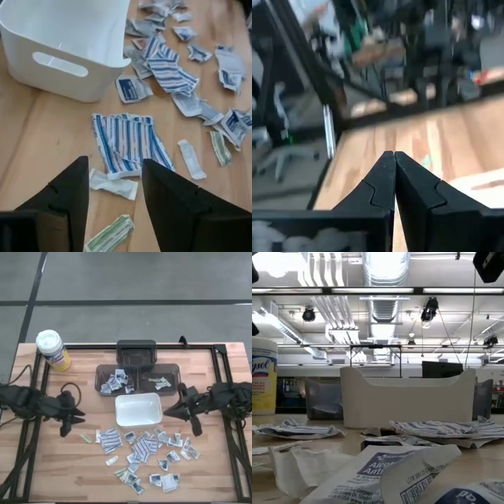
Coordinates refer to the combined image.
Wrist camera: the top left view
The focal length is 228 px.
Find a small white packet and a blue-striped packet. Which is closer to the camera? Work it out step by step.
Small white packet: pixel (113, 184), depth ≈ 25.2 cm
Blue-striped packet: pixel (127, 143), depth ≈ 28.1 cm
Compare the depths: 25.2 < 28.1
Closer to the camera: small white packet
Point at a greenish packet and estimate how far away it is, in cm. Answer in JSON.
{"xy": [110, 234], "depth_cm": 23.1}
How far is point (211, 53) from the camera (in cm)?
43.7
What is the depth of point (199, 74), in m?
0.40
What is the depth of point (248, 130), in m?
0.37
